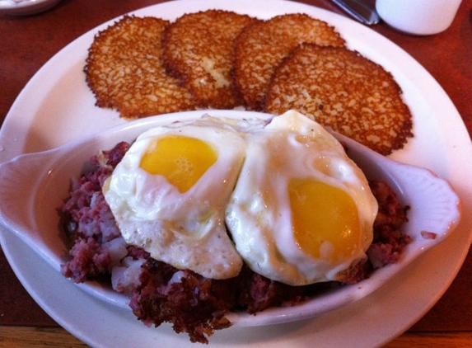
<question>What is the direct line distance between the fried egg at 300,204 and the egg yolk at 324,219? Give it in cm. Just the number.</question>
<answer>1.3</answer>
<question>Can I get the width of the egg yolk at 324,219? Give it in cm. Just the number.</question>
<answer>3.3</answer>
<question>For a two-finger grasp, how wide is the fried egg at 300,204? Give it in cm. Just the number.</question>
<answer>8.1</answer>
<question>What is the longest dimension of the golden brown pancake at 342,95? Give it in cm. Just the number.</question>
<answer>9.9</answer>
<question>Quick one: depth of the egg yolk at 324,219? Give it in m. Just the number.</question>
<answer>0.293</answer>
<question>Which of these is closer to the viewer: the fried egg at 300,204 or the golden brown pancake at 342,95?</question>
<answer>fried egg</answer>
